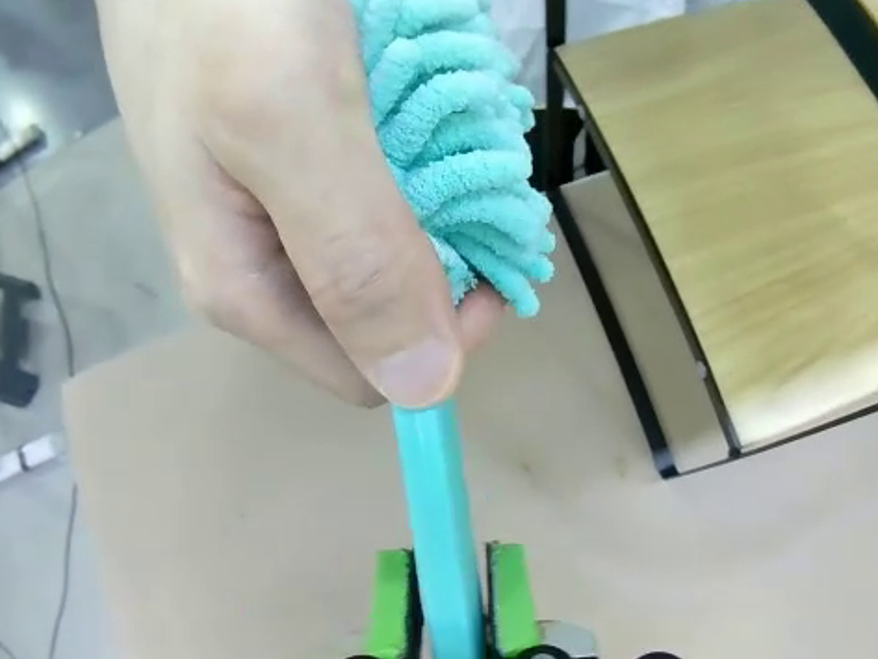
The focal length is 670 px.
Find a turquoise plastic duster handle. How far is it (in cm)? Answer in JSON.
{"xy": [429, 472], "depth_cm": 12.0}
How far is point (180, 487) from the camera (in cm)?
45.3
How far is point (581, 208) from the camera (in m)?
0.438
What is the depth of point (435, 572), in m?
0.121
